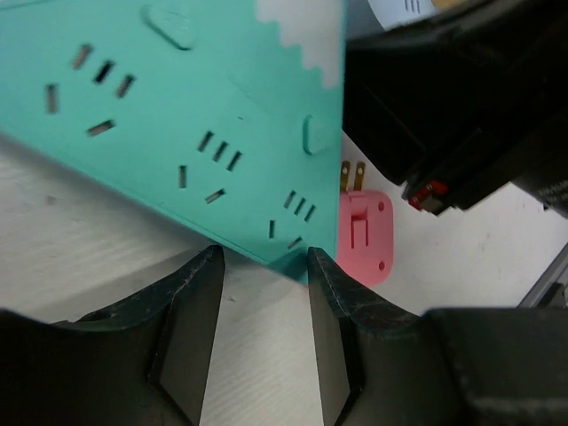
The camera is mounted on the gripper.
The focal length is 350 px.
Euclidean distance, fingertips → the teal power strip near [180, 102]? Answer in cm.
7.1 centimetres
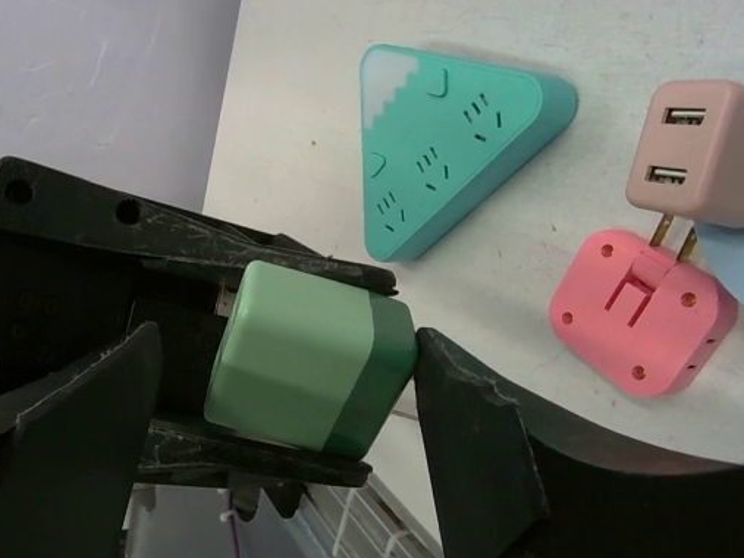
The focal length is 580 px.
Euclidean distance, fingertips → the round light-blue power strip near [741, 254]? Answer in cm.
16.3 centimetres
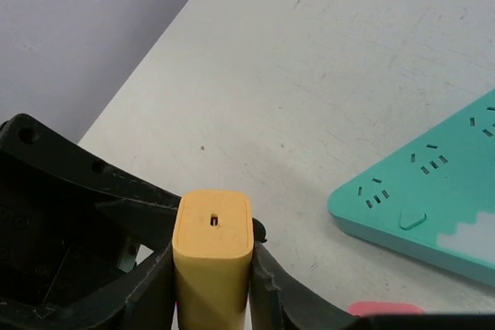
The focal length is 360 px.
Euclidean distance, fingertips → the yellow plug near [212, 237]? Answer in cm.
2.6 centimetres
